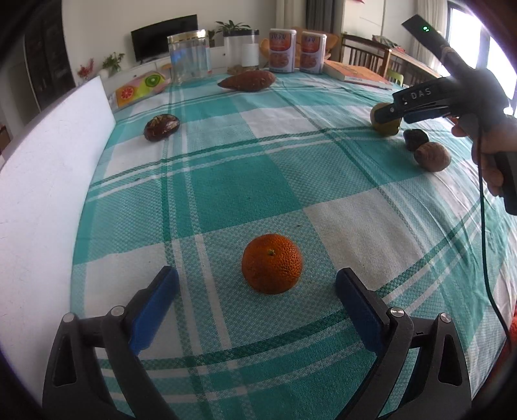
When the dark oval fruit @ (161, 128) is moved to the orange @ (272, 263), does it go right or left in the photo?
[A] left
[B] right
B
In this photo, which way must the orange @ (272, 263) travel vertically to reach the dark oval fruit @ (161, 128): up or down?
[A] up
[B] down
A
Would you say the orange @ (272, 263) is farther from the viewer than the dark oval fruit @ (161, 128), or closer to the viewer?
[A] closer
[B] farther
A
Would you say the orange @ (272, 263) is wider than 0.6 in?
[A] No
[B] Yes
B
